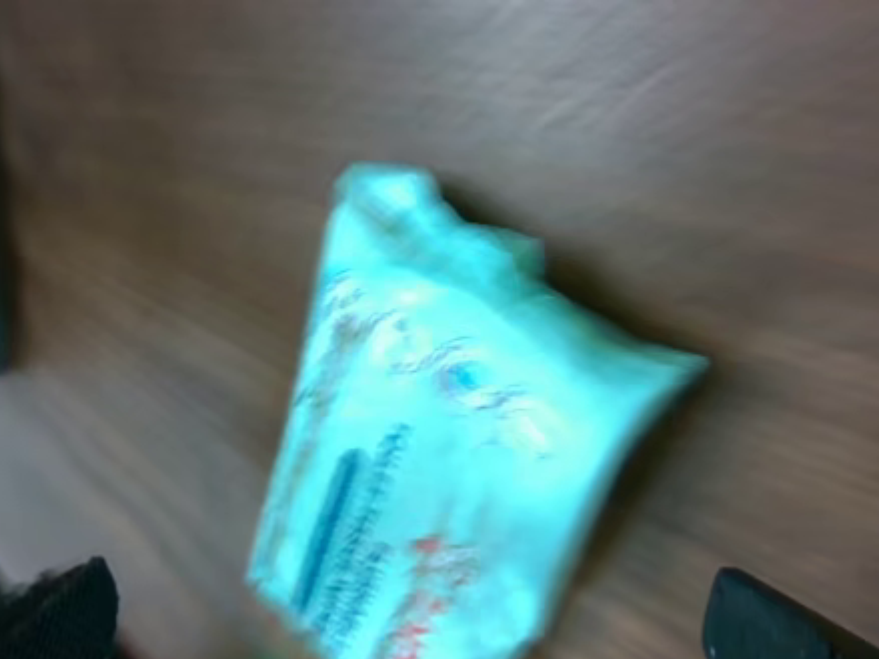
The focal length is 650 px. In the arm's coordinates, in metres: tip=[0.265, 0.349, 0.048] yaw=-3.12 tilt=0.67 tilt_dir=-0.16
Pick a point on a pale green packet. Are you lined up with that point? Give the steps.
Pale green packet: pixel (481, 399)
Spot straight below the gripper: (527, 498)
Error right in the picture ≈ -0.011 m
Error up in the picture ≈ 0.018 m
Picture right, in the arm's axes = (cos(yaw), sin(yaw)) = (cos(-3.12), sin(-3.12)) = (-1.000, -0.022)
Picture up, in the arm's axes = (-sin(yaw), cos(yaw)) = (0.022, -1.000)
Move = error right × picture right + error up × picture up = -0.011 × (-1.000, -0.022) + 0.018 × (0.022, -1.000) = (0.011, -0.018) m
Target = tip + move = (0.265, 0.349) + (0.011, -0.018) = (0.276, 0.331) m
Length of the move = √(0.011² + (-0.018)²) = 0.021 m
Lined up (within 0.02 m)? 0.021 ≥ 0.02, so no
